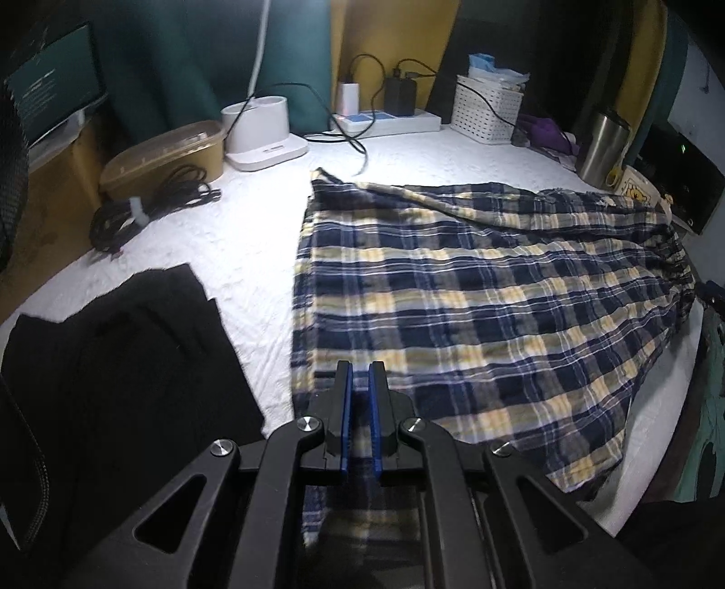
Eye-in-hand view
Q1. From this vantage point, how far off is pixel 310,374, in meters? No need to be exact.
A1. Approx. 0.14 m

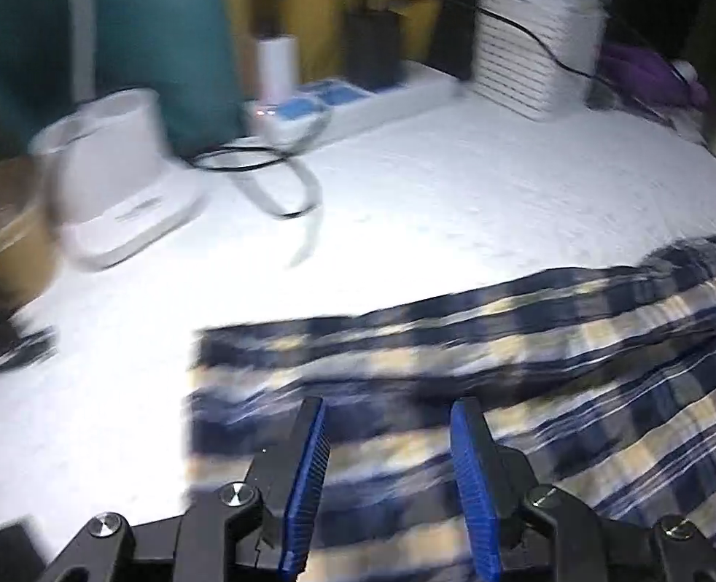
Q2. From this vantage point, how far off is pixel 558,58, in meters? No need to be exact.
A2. Approx. 0.33 m

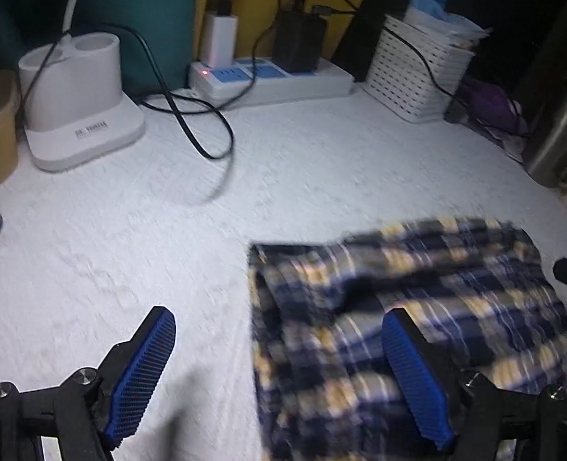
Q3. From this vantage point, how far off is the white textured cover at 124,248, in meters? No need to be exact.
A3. Approx. 0.17 m

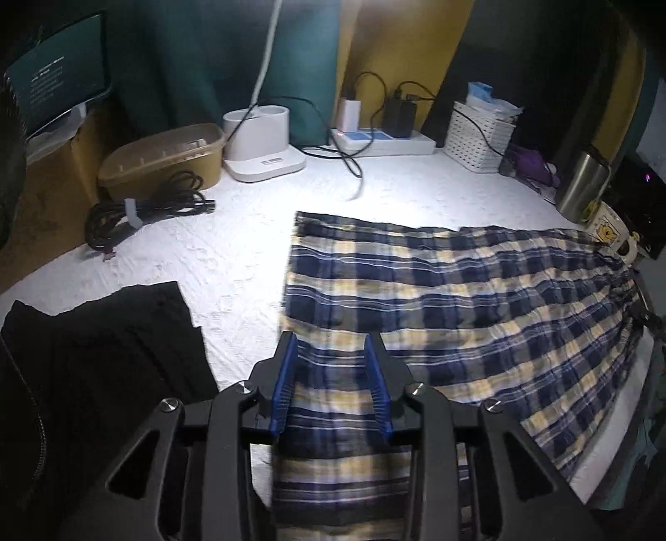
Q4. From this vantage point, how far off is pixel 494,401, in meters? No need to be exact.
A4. Approx. 0.07 m

